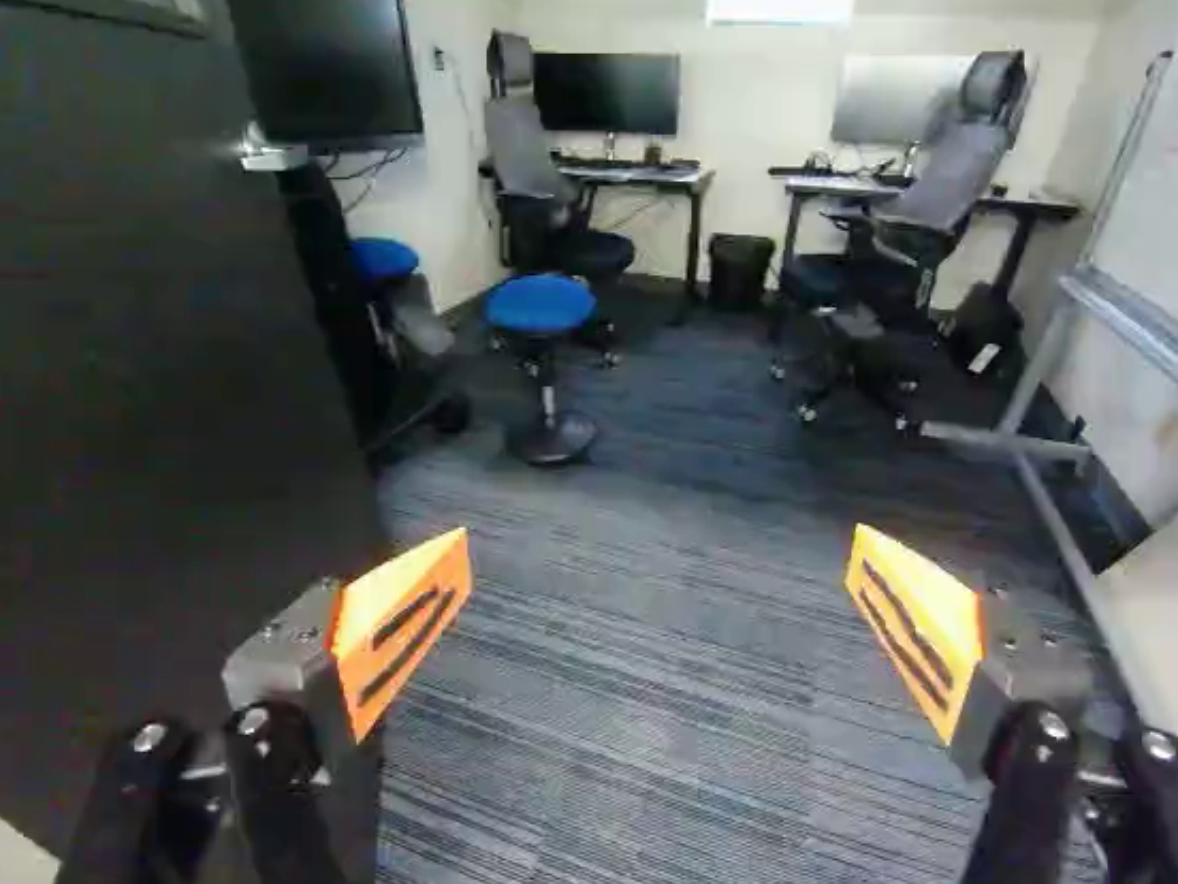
Measure the dark monitor near (583, 92) for me, longest side.
(A) 0.8 m (B) 0.5 m (C) 0.3 m
-> (A)
